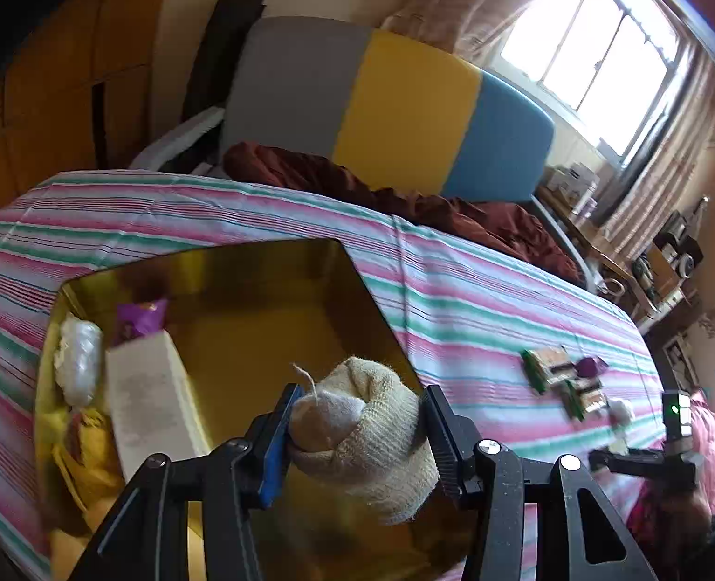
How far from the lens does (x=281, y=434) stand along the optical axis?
8.3 centimetres

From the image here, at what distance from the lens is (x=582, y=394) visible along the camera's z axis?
27.9 cm

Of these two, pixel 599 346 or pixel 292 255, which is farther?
pixel 599 346

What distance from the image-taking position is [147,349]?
0.472 ft

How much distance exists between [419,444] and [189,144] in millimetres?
771

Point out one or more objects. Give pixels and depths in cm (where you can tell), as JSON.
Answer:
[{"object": "white carton", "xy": [149, 399], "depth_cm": 12.4}, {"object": "open gold box", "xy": [289, 287], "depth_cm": 27.7}, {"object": "rolled cream sock", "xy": [364, 436], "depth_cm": 8.1}, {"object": "plastic wad", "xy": [79, 362]}, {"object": "purple packet", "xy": [140, 315], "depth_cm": 18.0}]

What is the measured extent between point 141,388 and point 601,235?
76.27 inches

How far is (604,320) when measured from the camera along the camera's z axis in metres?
0.49

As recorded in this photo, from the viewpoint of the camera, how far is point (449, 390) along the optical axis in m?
0.25

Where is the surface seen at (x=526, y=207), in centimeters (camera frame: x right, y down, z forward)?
(66.4, -34.0, 95.6)

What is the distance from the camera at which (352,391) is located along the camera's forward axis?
100 mm

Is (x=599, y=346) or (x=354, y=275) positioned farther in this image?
(x=599, y=346)

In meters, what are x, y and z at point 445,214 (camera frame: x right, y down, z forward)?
(0.145, -0.128, 0.450)

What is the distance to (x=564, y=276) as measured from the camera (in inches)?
25.96

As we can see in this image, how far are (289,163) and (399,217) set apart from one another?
227 millimetres

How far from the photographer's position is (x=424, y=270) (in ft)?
1.21

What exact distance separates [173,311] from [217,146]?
81.5 cm

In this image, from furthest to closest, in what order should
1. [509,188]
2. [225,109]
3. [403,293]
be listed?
[509,188], [225,109], [403,293]
